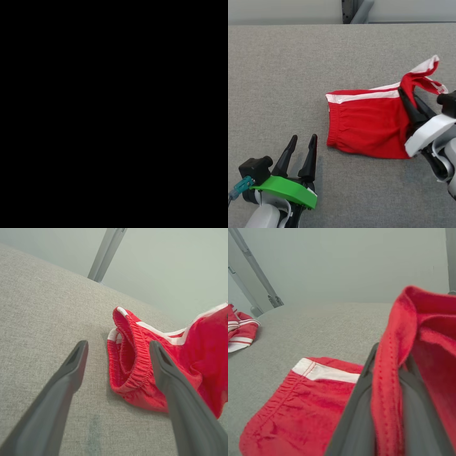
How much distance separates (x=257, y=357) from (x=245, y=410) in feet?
0.411

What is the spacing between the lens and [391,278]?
68.5 cm

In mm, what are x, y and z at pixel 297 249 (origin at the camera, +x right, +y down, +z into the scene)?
(-185, -398, 873)

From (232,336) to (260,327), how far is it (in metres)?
0.064

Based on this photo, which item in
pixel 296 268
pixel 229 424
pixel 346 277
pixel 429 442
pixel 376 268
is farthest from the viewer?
pixel 296 268

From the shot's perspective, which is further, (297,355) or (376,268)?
(376,268)

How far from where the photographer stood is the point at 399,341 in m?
0.085

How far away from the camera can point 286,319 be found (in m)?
0.523

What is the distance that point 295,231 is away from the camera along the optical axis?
81.3 centimetres

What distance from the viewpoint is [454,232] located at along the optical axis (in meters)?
0.477

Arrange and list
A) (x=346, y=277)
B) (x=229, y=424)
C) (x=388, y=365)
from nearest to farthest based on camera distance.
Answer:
(x=388, y=365)
(x=229, y=424)
(x=346, y=277)

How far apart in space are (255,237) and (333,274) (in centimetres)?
44.4

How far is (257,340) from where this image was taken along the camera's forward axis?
1.573 feet

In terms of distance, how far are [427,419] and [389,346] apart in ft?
0.110

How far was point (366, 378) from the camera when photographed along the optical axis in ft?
0.254

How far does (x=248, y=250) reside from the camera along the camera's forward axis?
3.554 feet

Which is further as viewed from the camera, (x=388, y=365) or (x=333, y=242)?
(x=333, y=242)

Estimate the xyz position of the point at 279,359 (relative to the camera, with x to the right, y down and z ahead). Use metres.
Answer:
(-0.106, 0.029, 0.374)

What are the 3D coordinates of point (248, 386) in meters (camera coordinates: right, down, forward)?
(-0.144, 0.069, 0.348)

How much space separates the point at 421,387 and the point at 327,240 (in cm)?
79.4

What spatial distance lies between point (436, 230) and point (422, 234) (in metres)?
0.043

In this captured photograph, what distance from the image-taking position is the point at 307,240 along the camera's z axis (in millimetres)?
809

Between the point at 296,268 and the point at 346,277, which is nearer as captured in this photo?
the point at 346,277
